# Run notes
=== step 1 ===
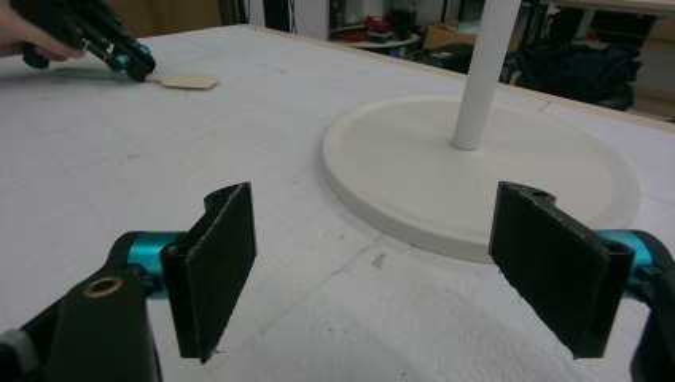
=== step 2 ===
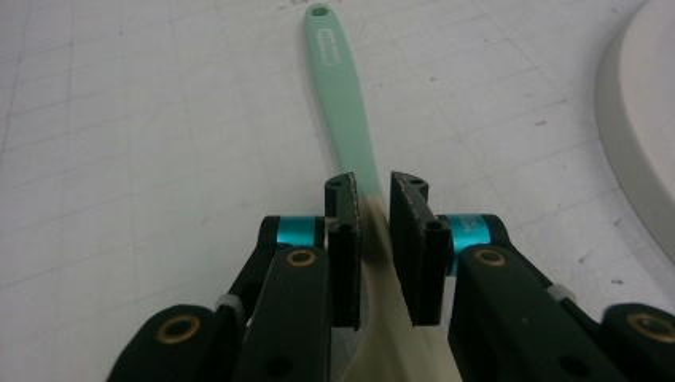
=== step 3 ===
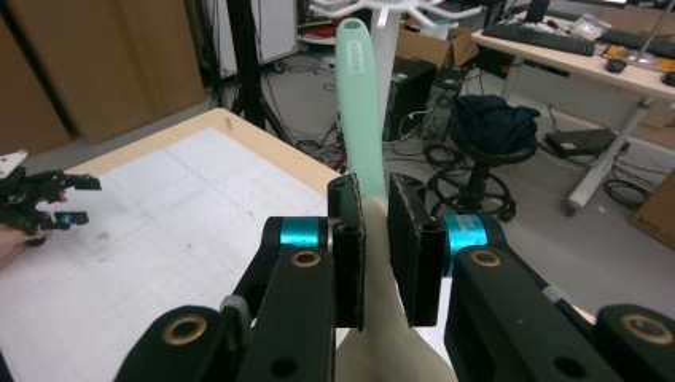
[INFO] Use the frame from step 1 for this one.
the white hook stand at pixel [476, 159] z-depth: 22.8 cm
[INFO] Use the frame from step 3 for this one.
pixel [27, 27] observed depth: 142.0 cm
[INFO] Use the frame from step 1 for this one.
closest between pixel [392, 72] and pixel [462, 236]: pixel [462, 236]
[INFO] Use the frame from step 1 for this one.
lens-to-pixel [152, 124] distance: 29.9 cm
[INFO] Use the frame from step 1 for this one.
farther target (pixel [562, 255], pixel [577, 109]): pixel [577, 109]
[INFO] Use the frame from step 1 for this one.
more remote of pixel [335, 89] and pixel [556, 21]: pixel [556, 21]
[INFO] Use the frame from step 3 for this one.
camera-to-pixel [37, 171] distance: 165.0 cm
